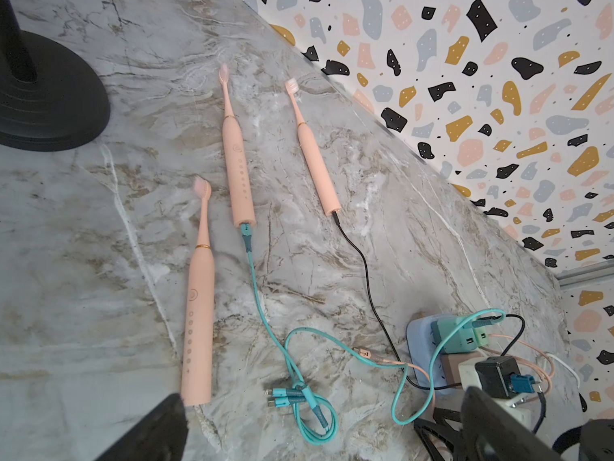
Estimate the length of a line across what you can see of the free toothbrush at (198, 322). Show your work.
Physical span ~ 20.4 cm
Opposite edges: (195, 404), (205, 180)
Span in pixels = sqrt((205 - 195)**2 + (404 - 180)**2) = 224 px
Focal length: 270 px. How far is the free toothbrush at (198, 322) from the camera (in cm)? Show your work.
Depth = focal length * physical span / span in pixels = 270 * 20.4 / 224 = 24.6 cm
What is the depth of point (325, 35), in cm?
48.7
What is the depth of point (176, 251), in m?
0.28
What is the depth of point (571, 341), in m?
0.71
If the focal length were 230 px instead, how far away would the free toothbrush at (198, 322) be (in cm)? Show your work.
Depth = focal length * physical span / span in pixels = 230 * 20.4 / 224 = 20.9 cm
